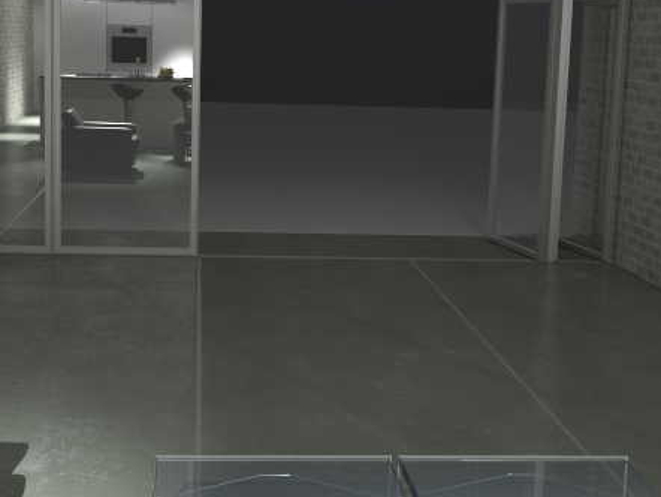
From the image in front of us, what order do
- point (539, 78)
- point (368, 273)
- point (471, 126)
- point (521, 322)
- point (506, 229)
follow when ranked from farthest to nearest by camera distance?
point (471, 126) > point (506, 229) > point (539, 78) > point (368, 273) > point (521, 322)

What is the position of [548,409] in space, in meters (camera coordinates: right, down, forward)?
(1.02, 0.75, 6.20)

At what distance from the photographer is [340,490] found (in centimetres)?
425

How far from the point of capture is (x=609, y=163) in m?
10.3

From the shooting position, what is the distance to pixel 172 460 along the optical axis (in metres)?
4.50

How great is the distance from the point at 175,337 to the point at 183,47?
123 inches

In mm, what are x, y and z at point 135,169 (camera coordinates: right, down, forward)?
(-1462, -587, 9931)

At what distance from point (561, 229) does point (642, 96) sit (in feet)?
5.50

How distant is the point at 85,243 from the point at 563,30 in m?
3.95

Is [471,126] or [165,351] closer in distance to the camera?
[165,351]

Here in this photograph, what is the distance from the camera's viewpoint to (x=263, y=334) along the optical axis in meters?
7.56

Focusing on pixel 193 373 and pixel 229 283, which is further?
pixel 229 283

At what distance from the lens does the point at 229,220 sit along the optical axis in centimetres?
1201

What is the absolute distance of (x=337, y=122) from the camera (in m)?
25.8

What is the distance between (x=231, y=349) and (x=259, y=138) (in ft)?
47.0

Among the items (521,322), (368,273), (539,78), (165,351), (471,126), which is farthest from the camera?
(471,126)

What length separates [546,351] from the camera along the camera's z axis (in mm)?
7377

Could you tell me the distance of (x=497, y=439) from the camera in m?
5.72

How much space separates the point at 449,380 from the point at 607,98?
437 centimetres

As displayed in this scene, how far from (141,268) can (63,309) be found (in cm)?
147

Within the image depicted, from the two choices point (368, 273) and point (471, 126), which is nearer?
point (368, 273)

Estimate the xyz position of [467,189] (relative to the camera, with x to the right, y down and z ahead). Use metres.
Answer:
(1.56, -0.67, 15.09)

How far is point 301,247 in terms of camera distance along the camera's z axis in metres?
10.6
